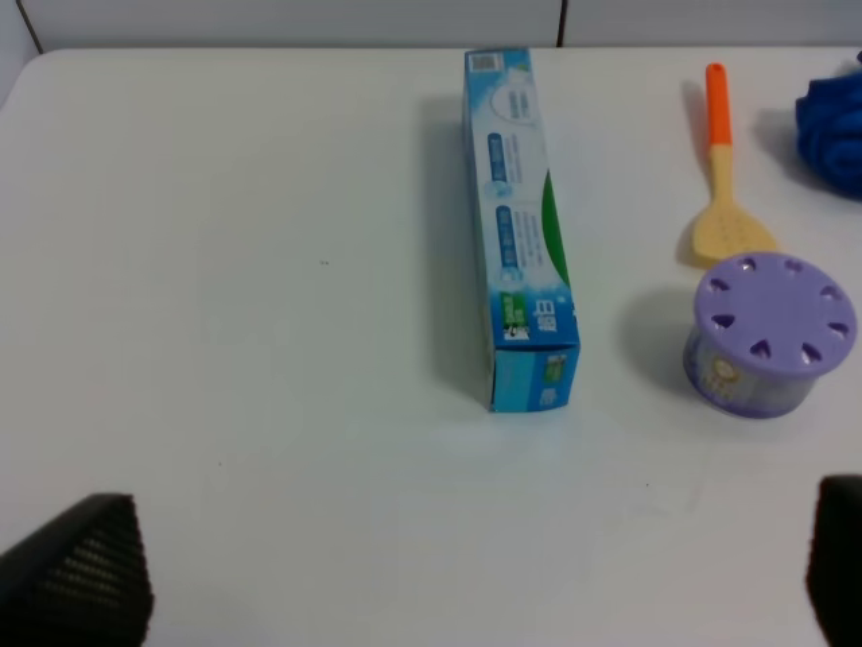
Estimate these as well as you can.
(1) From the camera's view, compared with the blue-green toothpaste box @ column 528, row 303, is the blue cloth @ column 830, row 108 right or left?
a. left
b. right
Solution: b
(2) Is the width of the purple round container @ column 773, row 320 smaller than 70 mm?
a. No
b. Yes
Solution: a
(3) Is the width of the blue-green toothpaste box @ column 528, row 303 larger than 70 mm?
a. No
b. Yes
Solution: a
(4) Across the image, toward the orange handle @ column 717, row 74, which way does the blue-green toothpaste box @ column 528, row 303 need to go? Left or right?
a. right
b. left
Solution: a
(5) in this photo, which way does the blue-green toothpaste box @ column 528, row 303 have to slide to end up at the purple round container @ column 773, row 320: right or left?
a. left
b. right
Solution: b
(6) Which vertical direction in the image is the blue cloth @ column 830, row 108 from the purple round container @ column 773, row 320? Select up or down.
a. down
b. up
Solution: b
